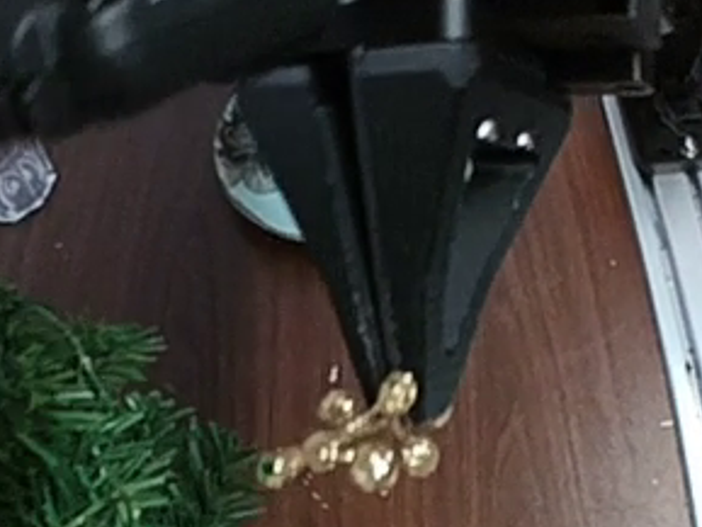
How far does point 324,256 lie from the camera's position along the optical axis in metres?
0.16

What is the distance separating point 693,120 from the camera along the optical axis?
1.623 ft

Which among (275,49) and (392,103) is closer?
(275,49)

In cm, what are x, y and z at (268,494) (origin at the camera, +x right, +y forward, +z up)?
(-4.4, 42.2, -12.3)

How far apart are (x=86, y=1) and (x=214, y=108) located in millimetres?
534

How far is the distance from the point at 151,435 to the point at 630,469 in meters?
0.26

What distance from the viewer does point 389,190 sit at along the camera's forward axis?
0.15 m

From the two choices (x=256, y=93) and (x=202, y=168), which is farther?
(x=202, y=168)

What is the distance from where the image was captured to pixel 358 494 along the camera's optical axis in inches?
16.30

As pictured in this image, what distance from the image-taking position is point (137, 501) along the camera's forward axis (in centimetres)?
20.7

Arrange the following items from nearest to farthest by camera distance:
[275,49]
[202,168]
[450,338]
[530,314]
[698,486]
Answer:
[275,49], [450,338], [698,486], [530,314], [202,168]

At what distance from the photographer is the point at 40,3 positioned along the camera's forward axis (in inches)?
3.11

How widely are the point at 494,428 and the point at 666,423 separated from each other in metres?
0.09

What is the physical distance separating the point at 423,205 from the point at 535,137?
1.63 inches

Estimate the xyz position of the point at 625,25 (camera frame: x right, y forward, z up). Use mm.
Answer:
(51, 143, 45)

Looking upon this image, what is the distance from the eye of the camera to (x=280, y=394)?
457 millimetres

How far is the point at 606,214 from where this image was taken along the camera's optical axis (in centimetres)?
48.1

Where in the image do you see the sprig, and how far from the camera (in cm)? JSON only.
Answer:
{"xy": [360, 443], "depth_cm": 15.9}
